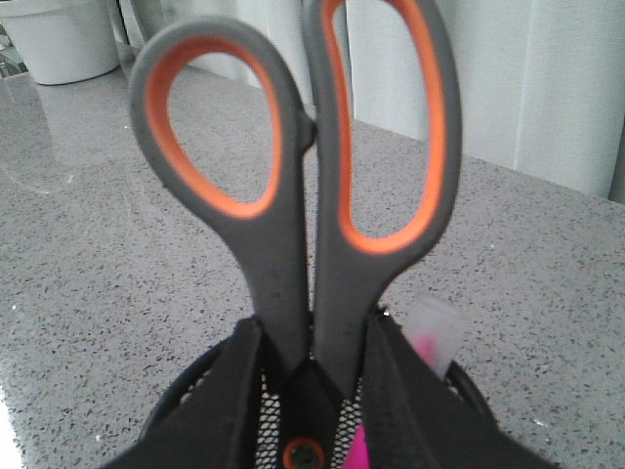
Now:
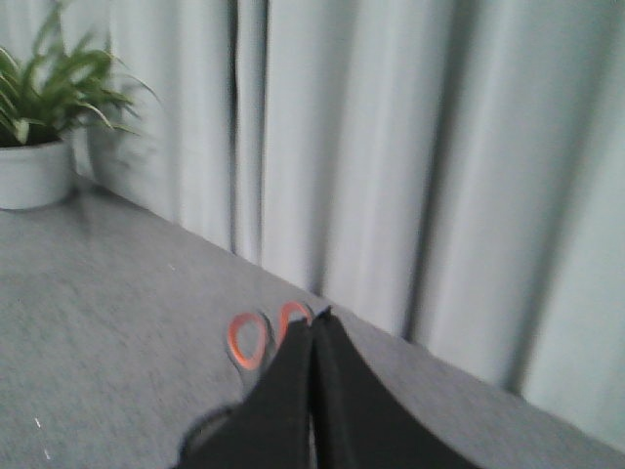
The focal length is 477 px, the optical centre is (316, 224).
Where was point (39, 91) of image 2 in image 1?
out of view
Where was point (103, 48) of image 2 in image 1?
out of view
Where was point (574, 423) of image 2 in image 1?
out of view
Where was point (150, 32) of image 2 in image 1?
out of view
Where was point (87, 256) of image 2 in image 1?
[128, 122]
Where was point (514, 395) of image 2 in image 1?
out of view
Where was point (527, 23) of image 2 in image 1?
out of view
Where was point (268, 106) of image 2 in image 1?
out of view
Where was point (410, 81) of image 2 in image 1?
out of view
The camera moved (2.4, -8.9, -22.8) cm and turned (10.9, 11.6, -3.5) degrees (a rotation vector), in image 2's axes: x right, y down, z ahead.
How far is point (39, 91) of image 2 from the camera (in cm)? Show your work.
Same point in image 1: out of view, so can't triangulate
Estimated depth ≈ 93.5 cm
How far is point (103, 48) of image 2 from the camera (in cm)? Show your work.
Same point in image 1: out of view, so can't triangulate
Estimated depth ≈ 93.0 cm
